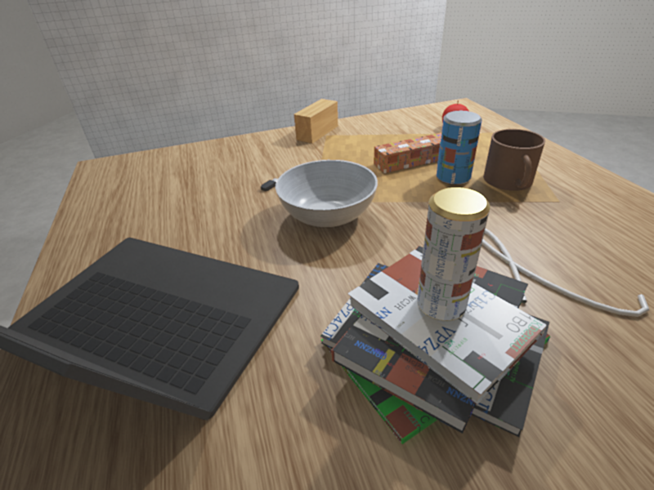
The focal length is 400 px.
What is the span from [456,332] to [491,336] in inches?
1.35

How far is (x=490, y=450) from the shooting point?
375mm

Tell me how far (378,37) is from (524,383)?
106.1 centimetres

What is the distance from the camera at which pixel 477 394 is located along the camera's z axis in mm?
363

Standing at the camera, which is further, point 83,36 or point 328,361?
point 83,36

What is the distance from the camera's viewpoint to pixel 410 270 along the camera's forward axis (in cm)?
49.0

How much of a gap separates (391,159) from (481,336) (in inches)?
18.78

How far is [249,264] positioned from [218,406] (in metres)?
0.235

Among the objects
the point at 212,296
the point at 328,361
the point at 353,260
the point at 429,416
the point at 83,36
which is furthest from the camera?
the point at 83,36

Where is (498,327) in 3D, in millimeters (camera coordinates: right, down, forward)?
(176, 85, 414)

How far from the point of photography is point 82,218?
2.415 feet

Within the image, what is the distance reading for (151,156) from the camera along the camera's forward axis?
3.083 feet

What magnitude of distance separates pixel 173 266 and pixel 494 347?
1.456 ft

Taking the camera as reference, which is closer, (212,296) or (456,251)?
(456,251)

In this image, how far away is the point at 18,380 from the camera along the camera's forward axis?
462 mm

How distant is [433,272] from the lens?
0.389m

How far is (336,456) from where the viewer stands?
0.377 metres

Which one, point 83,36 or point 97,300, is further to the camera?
point 83,36

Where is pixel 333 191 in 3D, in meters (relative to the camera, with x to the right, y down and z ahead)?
(0.013, -0.099, 0.743)

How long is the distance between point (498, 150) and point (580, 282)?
28.2cm

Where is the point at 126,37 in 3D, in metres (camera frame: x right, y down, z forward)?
(-0.489, -0.505, 0.981)

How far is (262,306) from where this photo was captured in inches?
20.48

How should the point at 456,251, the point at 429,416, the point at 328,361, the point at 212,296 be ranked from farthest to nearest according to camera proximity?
the point at 212,296 → the point at 328,361 → the point at 429,416 → the point at 456,251
